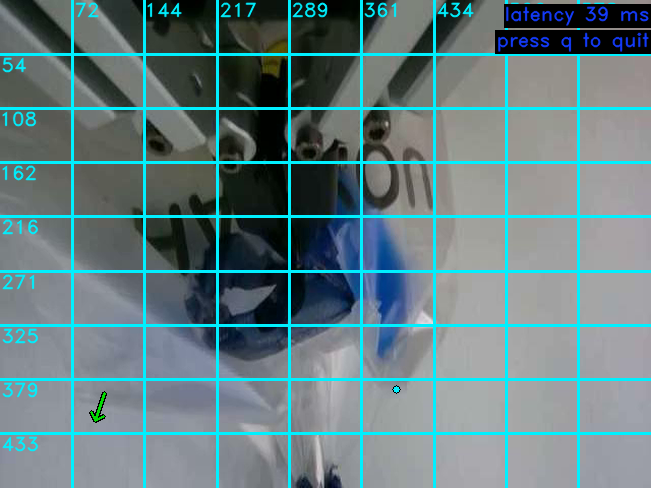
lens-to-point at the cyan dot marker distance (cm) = 26.1
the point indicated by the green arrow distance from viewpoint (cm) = 19.5
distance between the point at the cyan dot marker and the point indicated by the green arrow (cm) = 20.4
